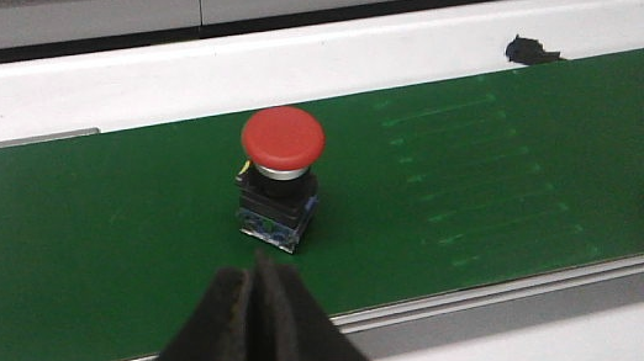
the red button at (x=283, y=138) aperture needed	3.8 cm
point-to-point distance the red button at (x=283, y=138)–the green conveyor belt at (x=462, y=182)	13.2 cm
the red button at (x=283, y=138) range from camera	27.9 cm
